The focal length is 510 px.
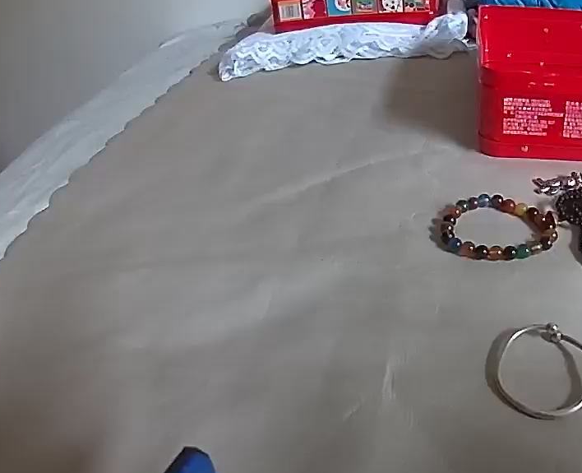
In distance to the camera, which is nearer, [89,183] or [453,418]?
[453,418]

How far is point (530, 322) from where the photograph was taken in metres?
0.219

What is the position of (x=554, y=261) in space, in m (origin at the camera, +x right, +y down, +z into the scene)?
(0.142, 0.011, 0.248)

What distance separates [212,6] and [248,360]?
87.6 centimetres

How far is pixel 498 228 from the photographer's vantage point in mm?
281

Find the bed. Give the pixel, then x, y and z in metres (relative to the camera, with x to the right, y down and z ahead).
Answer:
[258,268], at (-0.019, 0.018, 0.300)

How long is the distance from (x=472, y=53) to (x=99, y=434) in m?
0.536

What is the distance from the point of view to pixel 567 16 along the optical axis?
449 mm

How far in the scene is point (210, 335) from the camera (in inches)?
10.48

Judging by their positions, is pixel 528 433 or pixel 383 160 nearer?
pixel 528 433

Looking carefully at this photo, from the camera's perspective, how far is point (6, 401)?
0.877 feet

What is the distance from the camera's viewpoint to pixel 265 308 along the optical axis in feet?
0.892

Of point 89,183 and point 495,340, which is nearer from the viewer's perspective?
point 495,340

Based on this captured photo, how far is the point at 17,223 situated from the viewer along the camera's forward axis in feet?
1.504

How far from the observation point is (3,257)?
16.29 inches

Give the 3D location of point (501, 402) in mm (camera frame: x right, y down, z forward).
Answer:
(87, 69, 190)

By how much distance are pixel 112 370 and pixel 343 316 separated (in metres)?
0.133

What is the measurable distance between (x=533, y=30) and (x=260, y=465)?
0.502 meters
